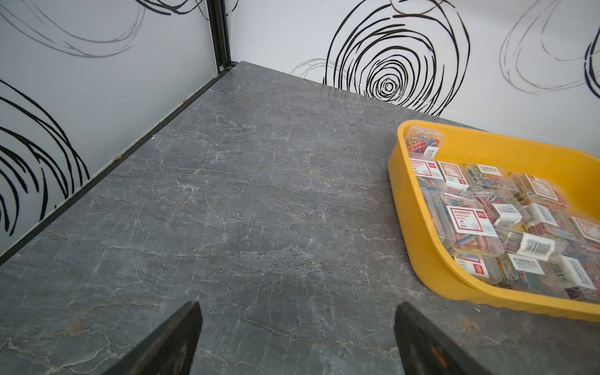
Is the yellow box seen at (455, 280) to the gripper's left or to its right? Right, I think.
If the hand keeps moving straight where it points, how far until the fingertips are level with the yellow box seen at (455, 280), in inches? Estimated 3.0 inches.
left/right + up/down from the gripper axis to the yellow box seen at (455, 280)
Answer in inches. It's 5.8 inches to the right and 2.9 inches down in the gripper's frame.
